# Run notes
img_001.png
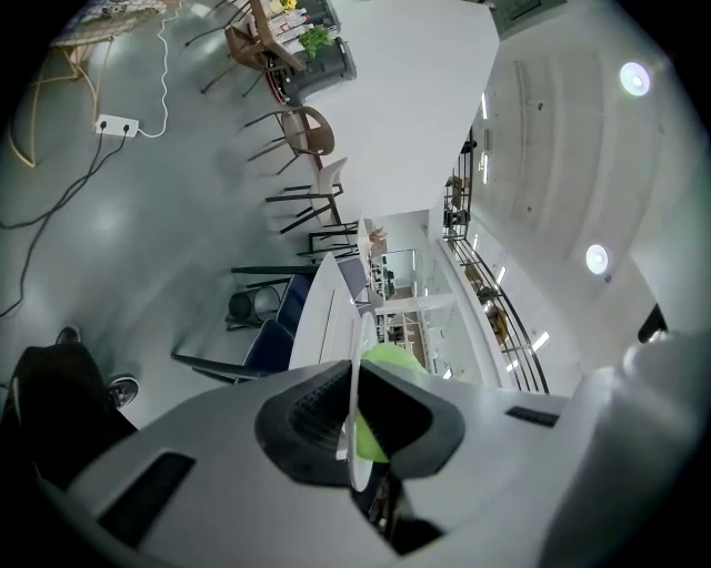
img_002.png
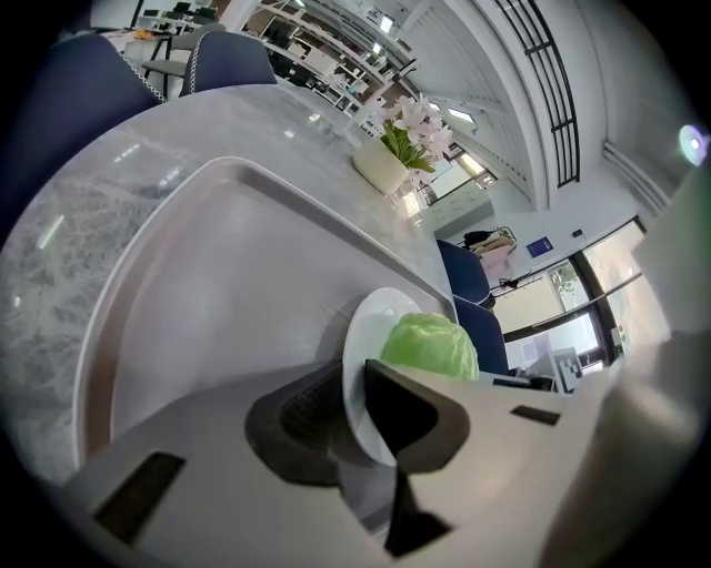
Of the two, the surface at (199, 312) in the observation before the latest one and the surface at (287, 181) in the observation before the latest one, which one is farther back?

The surface at (287, 181) in the observation before the latest one.

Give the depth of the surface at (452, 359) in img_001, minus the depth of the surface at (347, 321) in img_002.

3.41 metres.

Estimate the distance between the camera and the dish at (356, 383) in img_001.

0.09 metres.

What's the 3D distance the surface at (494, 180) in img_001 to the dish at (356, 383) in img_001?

6.40 metres.

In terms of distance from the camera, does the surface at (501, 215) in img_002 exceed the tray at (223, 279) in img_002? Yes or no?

Yes.

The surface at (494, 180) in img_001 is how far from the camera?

3.78 metres.

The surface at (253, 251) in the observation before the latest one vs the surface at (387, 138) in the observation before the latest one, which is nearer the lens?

The surface at (253, 251) in the observation before the latest one.

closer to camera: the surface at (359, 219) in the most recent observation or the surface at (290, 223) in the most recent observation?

The surface at (290, 223) in the most recent observation.

